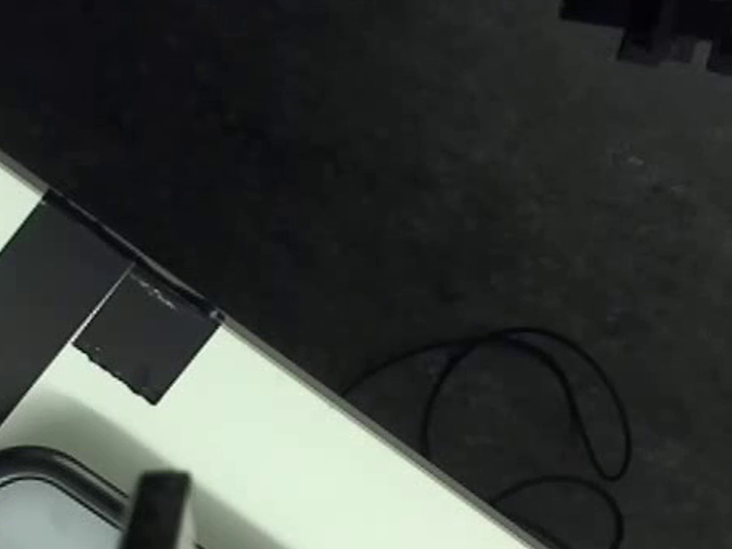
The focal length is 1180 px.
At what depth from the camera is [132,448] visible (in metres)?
0.559

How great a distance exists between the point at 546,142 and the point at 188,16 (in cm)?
44.0

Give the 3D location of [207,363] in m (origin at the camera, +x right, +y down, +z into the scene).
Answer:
(-0.075, 0.043, 0.554)

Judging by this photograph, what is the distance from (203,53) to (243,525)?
85.8 cm

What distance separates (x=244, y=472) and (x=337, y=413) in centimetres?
5.5

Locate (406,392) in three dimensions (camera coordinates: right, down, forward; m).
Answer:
(0.051, 0.150, 1.491)

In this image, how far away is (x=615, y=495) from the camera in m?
1.566

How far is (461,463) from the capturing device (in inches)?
60.13

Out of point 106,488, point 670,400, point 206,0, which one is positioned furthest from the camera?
point 670,400

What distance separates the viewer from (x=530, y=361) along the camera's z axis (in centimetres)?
150.0

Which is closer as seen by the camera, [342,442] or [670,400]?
[342,442]

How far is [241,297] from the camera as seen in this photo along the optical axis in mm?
1426

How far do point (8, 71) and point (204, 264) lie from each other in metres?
0.313

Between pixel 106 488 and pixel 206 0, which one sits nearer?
pixel 106 488

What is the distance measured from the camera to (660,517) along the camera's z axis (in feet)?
5.188

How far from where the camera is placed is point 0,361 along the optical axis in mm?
539

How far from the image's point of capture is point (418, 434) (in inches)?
59.35

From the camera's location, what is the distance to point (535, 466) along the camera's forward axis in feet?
5.056

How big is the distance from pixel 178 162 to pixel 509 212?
15.72 inches

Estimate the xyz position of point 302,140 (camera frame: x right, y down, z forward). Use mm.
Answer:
(-75, -155, 1383)

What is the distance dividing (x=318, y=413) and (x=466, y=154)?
88.0 cm

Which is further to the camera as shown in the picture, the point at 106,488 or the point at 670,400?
the point at 670,400

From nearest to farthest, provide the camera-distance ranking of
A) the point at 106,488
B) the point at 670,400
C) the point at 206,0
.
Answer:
the point at 106,488
the point at 206,0
the point at 670,400
